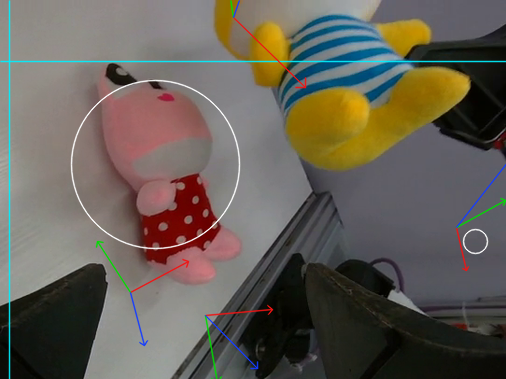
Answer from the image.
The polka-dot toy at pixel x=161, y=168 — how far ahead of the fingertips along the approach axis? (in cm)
15.3
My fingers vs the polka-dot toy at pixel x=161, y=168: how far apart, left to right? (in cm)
4.2 to the left
